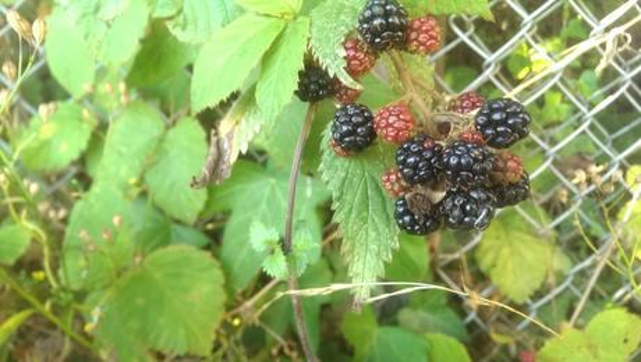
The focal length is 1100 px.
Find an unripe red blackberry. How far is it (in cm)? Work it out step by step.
Location: (395, 123)
Edges: (374, 126), (415, 121)
Size in the image = sqrt((415 - 374)^2 + (126 - 121)^2) = 41 px
Physical size ≈ 1.6 cm
Distance from the camera = focal length * physical size / size in the image = 1100 * 1.6 / 41 = 42.9 cm
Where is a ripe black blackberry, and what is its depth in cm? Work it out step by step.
Location: (467, 209)
Edges: (441, 210), (493, 208)
Size in the image = sqrt((493 - 441)^2 + (210 - 208)^2) = 52 px
Physical size ≈ 1.9 cm
Distance from the camera = focal length * physical size / size in the image = 1100 * 1.9 / 52 = 40.2 cm
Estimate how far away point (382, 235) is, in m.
0.435
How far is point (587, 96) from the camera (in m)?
0.546
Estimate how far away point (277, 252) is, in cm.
46.5
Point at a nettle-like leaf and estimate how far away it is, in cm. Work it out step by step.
Location: (361, 210)
Edges: (328, 128), (367, 297)
Size in the image = sqrt((367 - 328)^2 + (297 - 128)^2) = 173 px
Physical size ≈ 6.9 cm
Distance from the camera = focal length * physical size / size in the image = 1100 * 6.9 / 173 = 43.9 cm
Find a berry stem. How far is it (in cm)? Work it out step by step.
Location: (414, 93)
Edges: (392, 52), (435, 134)
Size in the image = sqrt((435 - 392)^2 + (134 - 52)^2) = 93 px
Physical size ≈ 3.7 cm
Distance from the camera = focal length * physical size / size in the image = 1100 * 3.7 / 93 = 43.8 cm
